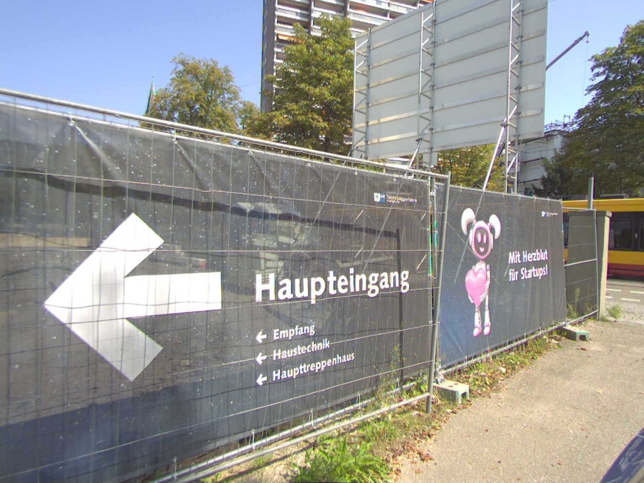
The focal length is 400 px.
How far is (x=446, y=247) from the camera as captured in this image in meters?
3.31

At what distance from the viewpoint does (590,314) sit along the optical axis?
7.17 metres

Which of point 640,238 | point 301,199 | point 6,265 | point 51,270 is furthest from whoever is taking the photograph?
point 640,238

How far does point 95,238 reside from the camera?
195 centimetres

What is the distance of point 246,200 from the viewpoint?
8.23 feet

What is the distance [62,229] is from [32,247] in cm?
18

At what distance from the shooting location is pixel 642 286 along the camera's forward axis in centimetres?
1358

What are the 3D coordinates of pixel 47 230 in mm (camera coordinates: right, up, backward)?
(-1235, 46, -1820)

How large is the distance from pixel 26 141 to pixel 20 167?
0.38ft

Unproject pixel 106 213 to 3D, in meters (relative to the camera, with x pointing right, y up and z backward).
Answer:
(-1.06, 0.13, -1.98)

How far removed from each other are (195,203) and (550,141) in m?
44.1

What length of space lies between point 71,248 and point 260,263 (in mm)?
1037

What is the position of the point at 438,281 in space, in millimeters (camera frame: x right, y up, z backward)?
(1125, -369, -3853)

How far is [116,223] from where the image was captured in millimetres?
2013

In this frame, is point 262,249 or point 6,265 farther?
point 262,249

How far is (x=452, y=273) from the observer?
4010 millimetres

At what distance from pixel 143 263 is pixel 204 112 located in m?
0.84

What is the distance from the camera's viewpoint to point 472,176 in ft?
99.8

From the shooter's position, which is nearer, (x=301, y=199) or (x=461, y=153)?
(x=301, y=199)

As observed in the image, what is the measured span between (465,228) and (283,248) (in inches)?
91.6

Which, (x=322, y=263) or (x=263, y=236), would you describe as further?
(x=322, y=263)

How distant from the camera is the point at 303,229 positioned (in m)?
2.75

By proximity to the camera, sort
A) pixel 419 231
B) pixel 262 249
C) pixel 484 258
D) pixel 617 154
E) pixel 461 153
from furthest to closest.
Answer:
1. pixel 461 153
2. pixel 617 154
3. pixel 484 258
4. pixel 419 231
5. pixel 262 249
